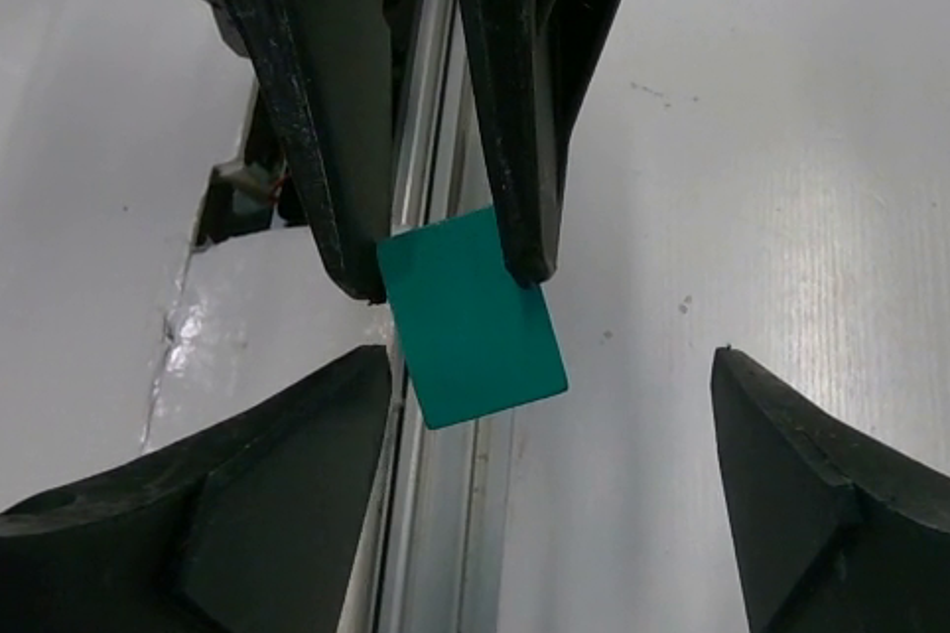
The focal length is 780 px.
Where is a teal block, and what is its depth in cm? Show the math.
Location: (472, 316)
Opposite edges: (442, 222), (499, 411)
Apparent size = √((499 - 442)² + (411 - 222)²) = 197 px
Physical size ≈ 3.3 cm
Distance = focal length × physical size / apparent size = 780 × 3.3 / 197 = 13.1 cm
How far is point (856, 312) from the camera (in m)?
0.354
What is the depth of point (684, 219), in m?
0.393
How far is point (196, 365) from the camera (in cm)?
42.8
